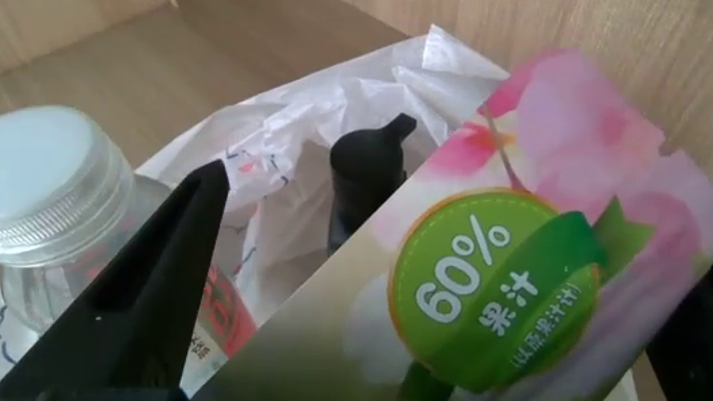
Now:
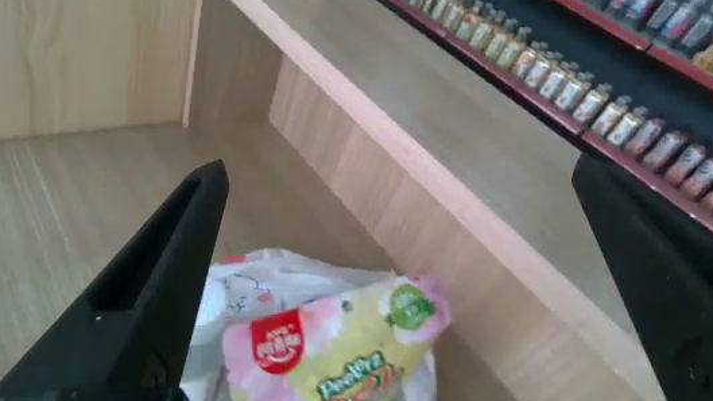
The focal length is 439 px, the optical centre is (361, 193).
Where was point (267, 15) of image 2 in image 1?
out of view
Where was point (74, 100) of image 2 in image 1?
[24, 9]
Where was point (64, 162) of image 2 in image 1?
[41, 89]
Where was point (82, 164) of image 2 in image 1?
[62, 83]
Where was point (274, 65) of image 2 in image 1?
out of view
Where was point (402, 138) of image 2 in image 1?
out of view
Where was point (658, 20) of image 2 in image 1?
out of view
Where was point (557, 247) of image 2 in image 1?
out of view
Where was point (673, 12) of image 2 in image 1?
out of view
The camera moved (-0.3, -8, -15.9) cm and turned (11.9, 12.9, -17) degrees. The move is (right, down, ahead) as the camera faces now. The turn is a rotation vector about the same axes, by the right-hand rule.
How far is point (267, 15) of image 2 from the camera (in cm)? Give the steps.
In image 1: out of view, so can't triangulate
Depth ≈ 37.5 cm
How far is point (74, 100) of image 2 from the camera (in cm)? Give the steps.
In image 1: (24, 9)
Lens distortion: small
Corrected for the turn = (24, 9) rotated by (-11.9, -12.9, 17) degrees = (-52, -30)
Parallax in y = -30 − 100 = -130 px
Pixels from centre = -30 − 193 = -223 px
Depth = (focal length × move down − pixels from centre × move ahead) / parallax = (439 × (-8) − (-223) × (-15.9)) / (-130) = (-3512 − 3545.7) / (-130) = -7057.7 / (-130) = 54.3 cm
